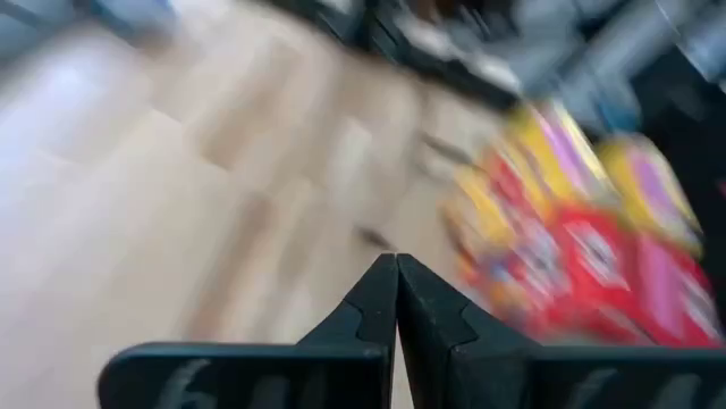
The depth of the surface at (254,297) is 39 centimetres.
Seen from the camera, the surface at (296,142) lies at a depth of 52 centimetres.
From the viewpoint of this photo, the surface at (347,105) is 60 centimetres away.
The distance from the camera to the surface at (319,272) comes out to 43 centimetres.
